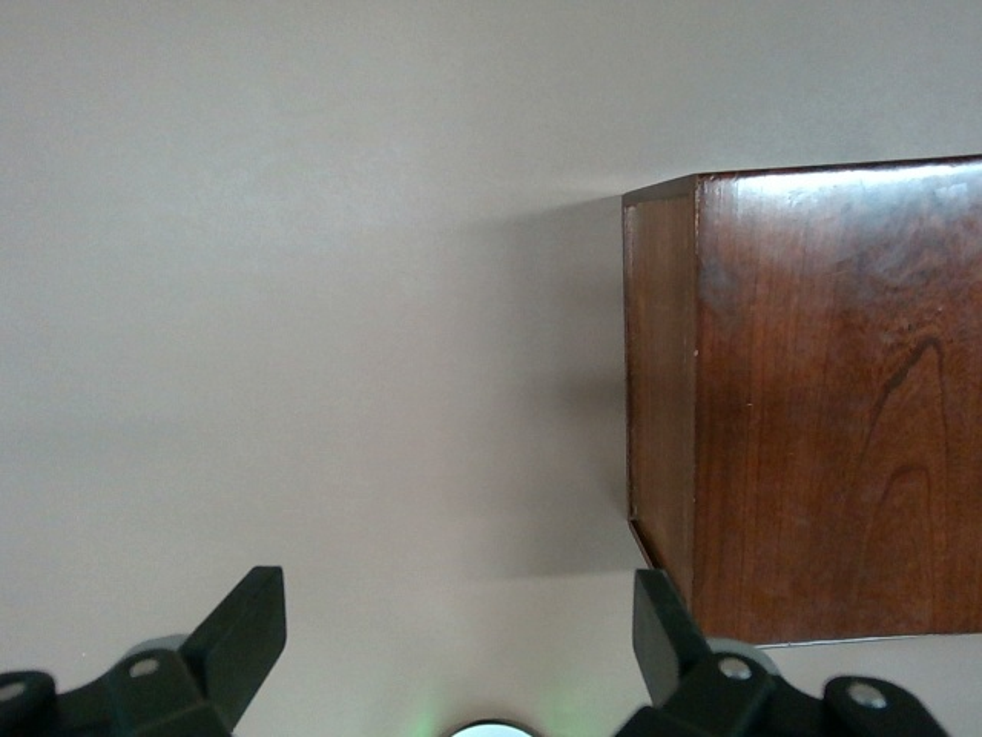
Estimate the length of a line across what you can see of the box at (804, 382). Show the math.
Real size ≈ 33.8 cm
Endpoints: (801, 167), (808, 638)
Size in the image = √((808 − 801)² + (638 − 167)²) = 471 px
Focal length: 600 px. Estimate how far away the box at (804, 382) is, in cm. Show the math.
Distance from the camera = focal length × real size ÷ size in the image = 600 × 33.8 ÷ 471 = 43.1 cm
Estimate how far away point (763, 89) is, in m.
0.553
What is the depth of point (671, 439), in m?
0.464
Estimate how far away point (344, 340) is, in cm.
60.4
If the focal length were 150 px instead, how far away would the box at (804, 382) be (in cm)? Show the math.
Distance from the camera = focal length × real size ÷ size in the image = 150 × 33.8 ÷ 471 = 10.8 cm
